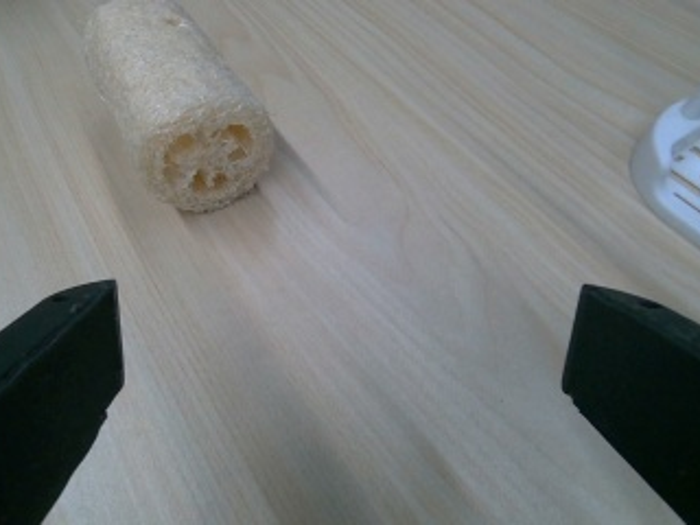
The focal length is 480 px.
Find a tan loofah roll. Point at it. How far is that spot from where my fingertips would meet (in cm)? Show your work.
Where the fingertips would meet: at (332, 290), depth ≈ 11.2 cm
Tan loofah roll: at (191, 114), depth ≈ 14.6 cm
Forward = object depth - fingertip depth = 14.6 - 11.2 = 3.4 cm
Right of the fingertips ≈ -4.1 cm
Down from the fingertips ≈ -5.2 cm
Total distance = √(forward² + right² + down²) = √(3.4² + (-4.1)² + (-5.2)²) = 7.4 cm
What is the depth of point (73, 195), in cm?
19.3
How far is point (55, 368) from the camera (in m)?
0.067
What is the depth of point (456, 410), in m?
0.142
